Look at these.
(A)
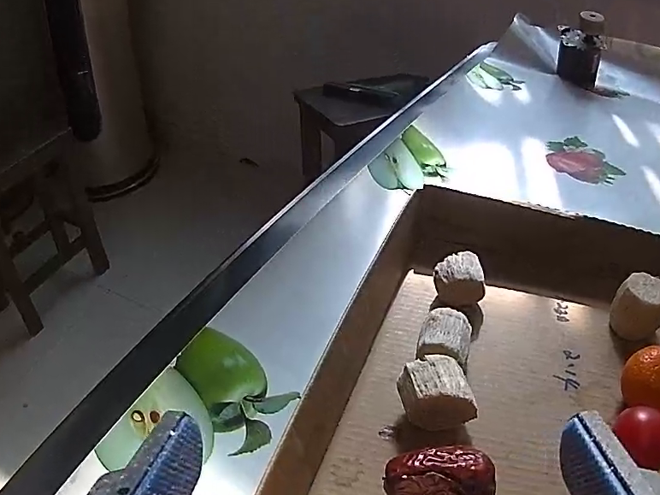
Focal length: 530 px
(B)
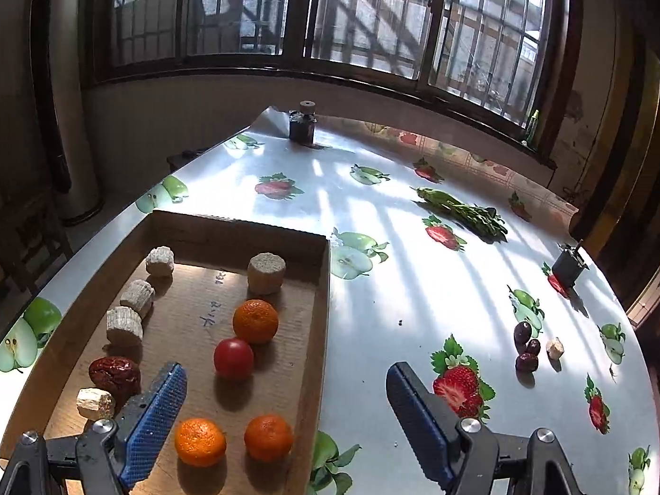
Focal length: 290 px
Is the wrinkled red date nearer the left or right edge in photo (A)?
Right.

